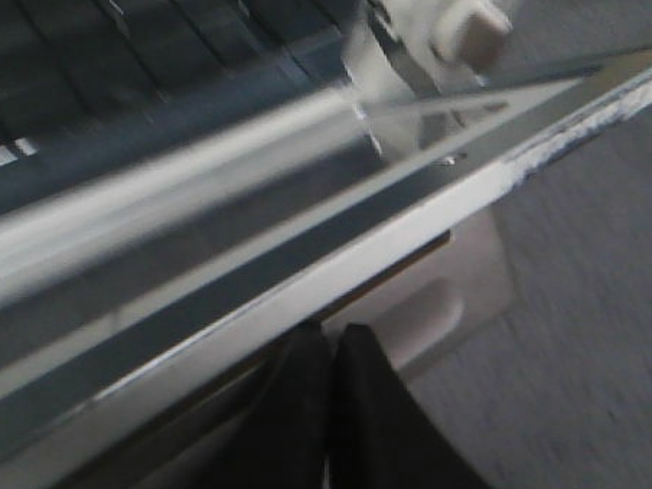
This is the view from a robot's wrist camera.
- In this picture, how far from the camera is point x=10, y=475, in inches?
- Around 3.5 in.
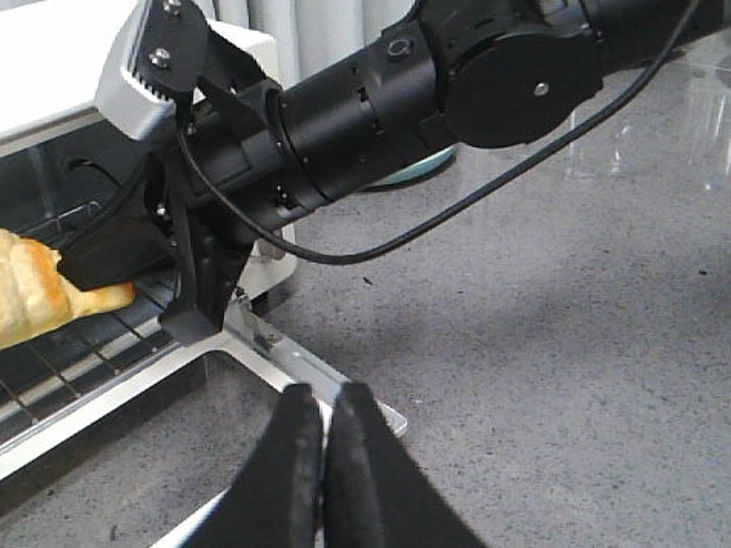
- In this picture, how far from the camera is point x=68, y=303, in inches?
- Around 14.6 in.
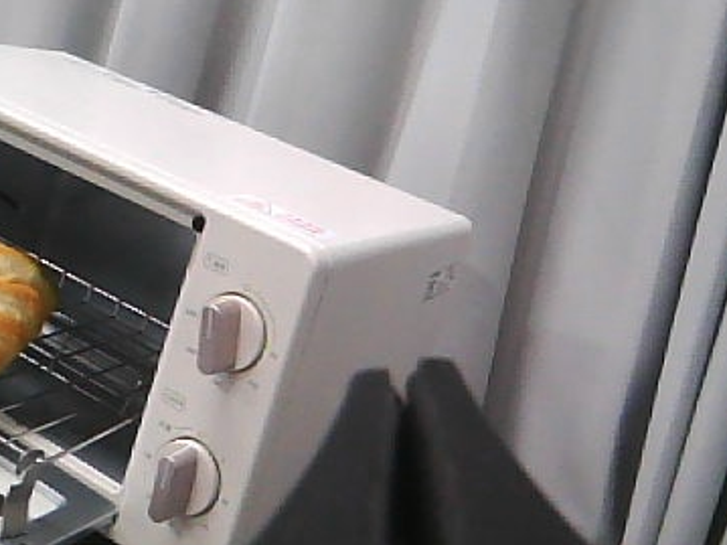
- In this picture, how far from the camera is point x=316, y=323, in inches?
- Around 18.6 in.
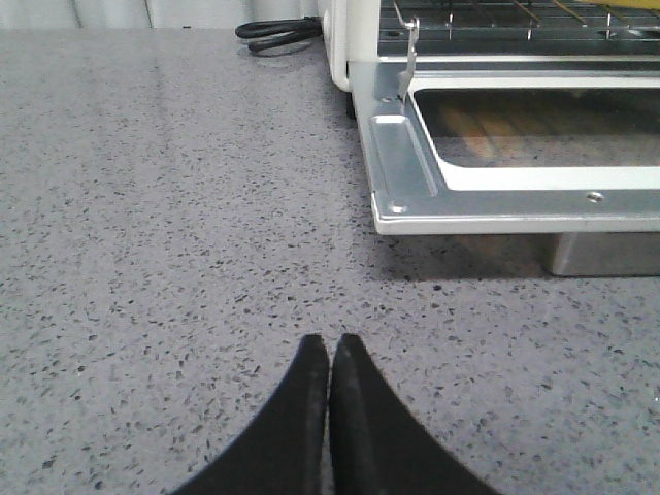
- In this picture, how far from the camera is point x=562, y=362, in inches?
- Around 6.8 in.
